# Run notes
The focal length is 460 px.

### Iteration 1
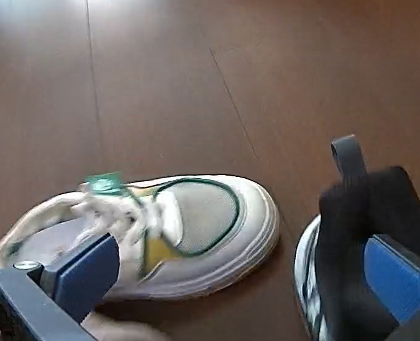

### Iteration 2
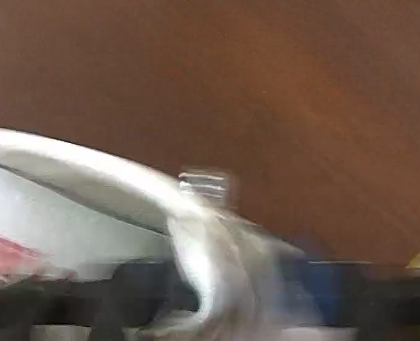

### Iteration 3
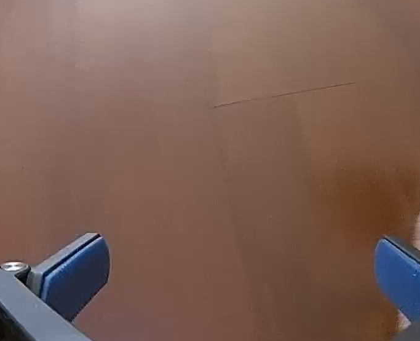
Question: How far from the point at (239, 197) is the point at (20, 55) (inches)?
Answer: 12.2 in

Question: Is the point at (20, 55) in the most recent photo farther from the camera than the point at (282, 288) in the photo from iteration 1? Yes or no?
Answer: yes

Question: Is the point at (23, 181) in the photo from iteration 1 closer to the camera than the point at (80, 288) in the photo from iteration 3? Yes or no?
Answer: no

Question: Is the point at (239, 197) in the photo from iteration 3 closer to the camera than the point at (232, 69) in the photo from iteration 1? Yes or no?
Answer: yes

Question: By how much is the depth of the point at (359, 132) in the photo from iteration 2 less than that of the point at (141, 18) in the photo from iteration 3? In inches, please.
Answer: 9.1 in

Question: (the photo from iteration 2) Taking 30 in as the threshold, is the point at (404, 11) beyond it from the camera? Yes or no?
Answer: no

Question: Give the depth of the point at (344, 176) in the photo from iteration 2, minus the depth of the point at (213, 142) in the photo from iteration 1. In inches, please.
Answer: -6.2 in

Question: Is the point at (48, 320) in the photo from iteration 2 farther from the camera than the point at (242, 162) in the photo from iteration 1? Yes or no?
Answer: no

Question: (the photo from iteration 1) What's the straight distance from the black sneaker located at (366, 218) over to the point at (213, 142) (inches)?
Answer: 9.4 in

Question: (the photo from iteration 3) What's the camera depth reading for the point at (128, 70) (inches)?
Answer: 18.8 in

